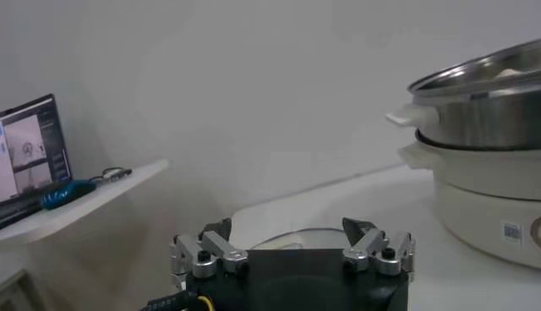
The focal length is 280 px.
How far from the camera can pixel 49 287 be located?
95.2cm

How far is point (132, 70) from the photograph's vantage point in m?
0.73

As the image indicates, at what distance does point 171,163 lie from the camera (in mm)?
781

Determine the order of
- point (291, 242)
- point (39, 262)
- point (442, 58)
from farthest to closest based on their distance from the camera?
point (39, 262) > point (442, 58) > point (291, 242)

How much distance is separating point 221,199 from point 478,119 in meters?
0.64

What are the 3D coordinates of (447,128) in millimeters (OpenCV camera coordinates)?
(202, -35, 319)

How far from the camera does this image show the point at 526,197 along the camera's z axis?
27.5 centimetres

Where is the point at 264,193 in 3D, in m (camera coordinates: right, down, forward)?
(-0.025, 0.099, 0.773)

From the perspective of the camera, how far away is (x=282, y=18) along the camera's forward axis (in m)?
0.65

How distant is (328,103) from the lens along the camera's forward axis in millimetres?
690

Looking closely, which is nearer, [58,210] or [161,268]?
[58,210]

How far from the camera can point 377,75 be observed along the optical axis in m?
0.66

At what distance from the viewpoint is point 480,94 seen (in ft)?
0.88

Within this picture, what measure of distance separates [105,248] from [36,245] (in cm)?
25.0

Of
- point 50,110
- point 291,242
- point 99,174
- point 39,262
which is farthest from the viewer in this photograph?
point 39,262

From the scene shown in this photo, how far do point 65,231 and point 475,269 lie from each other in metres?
1.07

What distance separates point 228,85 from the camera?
708mm

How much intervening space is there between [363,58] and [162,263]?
82.7 cm

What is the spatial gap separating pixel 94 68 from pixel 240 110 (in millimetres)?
414

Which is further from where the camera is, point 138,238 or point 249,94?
point 138,238

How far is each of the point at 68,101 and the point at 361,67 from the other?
0.80 meters

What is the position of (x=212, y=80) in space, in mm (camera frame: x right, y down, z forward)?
(-155, -198, 710)

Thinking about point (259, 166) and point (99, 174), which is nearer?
point (259, 166)
